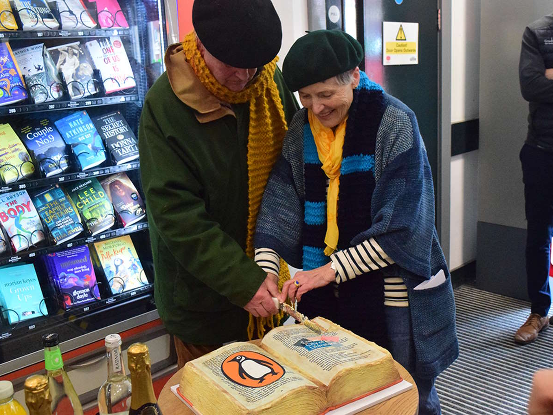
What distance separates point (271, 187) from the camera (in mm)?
1802

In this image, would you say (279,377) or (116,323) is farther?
(116,323)

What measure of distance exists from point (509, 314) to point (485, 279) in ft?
1.39

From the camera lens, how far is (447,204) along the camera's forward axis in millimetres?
3909

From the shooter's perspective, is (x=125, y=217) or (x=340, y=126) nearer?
(x=340, y=126)

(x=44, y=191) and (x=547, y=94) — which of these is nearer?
(x=44, y=191)

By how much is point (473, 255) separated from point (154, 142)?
328 centimetres

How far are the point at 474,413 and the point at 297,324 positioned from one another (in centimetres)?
163

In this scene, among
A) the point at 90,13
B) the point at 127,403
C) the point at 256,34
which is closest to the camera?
the point at 127,403

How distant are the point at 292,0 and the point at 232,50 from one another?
1.32 meters

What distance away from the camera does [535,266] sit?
3438 millimetres

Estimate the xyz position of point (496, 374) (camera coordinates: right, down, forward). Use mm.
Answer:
(1187, 901, 3081)

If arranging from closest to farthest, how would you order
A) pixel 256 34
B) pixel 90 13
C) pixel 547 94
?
pixel 256 34, pixel 90 13, pixel 547 94

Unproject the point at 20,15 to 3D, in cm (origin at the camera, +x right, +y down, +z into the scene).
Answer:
(-99, -74, 221)

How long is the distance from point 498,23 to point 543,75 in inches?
29.7

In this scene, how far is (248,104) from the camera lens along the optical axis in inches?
72.5

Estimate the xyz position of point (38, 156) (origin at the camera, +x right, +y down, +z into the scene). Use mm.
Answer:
(-984, -212, 2369)

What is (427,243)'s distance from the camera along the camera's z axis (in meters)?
1.66

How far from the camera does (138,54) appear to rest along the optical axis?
8.36 feet

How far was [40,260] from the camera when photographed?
2523 mm

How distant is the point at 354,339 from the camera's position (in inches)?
56.2

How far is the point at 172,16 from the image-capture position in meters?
2.33

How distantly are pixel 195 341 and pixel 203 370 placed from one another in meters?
0.67
